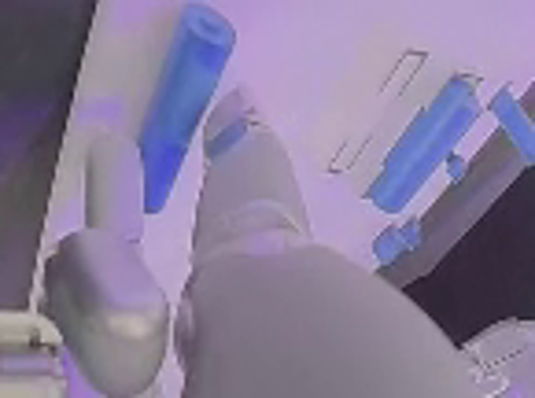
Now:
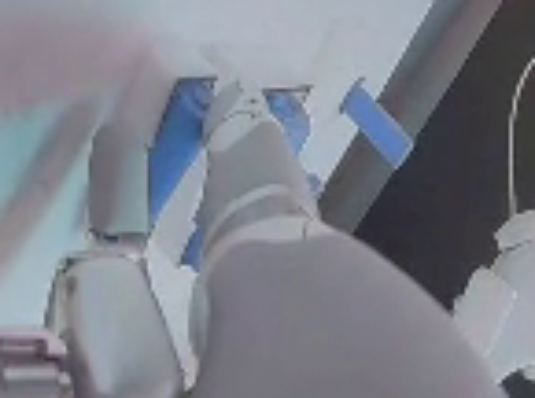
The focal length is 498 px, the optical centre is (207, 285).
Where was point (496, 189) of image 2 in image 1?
out of view
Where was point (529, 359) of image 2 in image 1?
out of view
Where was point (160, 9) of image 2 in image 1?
out of view
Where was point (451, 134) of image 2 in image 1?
out of view
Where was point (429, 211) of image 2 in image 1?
out of view
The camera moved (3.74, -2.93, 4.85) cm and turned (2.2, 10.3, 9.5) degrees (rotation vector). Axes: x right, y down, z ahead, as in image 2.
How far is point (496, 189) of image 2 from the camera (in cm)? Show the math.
In image 1: out of view, so can't triangulate
Depth ≈ 67.4 cm
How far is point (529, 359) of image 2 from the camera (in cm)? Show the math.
In image 1: out of view, so can't triangulate
Depth ≈ 33.2 cm
